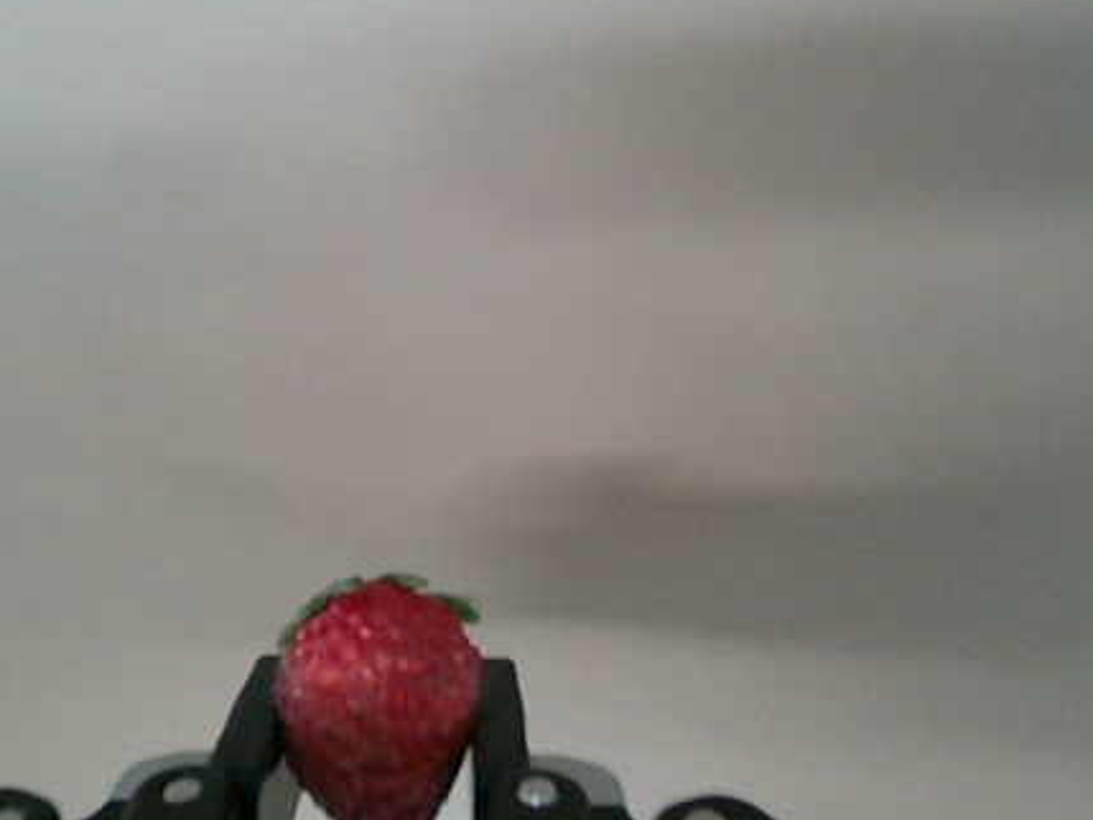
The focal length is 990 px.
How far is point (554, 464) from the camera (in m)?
0.20
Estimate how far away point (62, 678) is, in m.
0.25
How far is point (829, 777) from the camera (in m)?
0.21
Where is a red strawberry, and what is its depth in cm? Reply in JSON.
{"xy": [378, 686], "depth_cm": 13.6}
